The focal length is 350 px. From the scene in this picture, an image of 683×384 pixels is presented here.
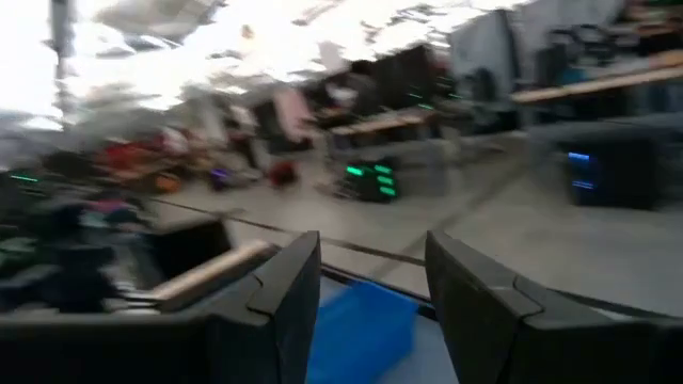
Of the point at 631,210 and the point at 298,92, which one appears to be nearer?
the point at 631,210

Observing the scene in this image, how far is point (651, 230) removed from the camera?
189.0 cm

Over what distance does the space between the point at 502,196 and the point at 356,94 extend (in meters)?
1.821

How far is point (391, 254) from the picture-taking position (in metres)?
2.243

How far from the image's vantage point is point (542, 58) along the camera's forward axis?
2608mm

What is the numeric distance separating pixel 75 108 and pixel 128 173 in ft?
2.956

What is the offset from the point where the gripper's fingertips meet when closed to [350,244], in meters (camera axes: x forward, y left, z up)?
(2.427, -0.058, -0.358)

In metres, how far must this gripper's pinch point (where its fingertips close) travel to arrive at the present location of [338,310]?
0.399

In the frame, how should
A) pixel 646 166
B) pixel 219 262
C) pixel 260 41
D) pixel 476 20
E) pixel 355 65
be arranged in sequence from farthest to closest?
pixel 260 41 → pixel 355 65 → pixel 476 20 → pixel 646 166 → pixel 219 262

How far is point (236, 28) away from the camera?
3997 mm

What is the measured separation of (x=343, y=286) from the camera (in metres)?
0.615

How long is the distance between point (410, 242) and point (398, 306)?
1.917 metres

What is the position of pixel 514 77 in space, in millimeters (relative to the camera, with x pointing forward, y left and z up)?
(3143, -1586, 1058)

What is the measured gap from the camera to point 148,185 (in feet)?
14.092

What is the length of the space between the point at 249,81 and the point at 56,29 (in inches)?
80.26

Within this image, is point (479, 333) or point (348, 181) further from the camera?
point (348, 181)

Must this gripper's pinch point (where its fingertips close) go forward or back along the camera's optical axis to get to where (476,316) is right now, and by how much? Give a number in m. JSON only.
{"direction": "back", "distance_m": 0.034}

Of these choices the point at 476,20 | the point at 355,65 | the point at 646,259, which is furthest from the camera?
the point at 355,65

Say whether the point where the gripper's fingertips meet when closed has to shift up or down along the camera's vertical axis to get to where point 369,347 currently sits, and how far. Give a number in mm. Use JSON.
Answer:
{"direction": "down", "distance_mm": 151}

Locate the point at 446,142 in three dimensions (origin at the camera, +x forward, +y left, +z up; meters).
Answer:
(3.638, -1.108, 0.534)

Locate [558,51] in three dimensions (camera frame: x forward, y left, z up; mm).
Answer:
(2537, -1608, 1046)

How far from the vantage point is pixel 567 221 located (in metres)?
2.200

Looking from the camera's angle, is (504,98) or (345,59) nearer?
(504,98)

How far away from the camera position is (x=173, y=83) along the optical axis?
13.594ft

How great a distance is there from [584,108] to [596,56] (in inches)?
14.22

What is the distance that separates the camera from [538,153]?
10.063ft

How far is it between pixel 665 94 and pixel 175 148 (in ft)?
15.208
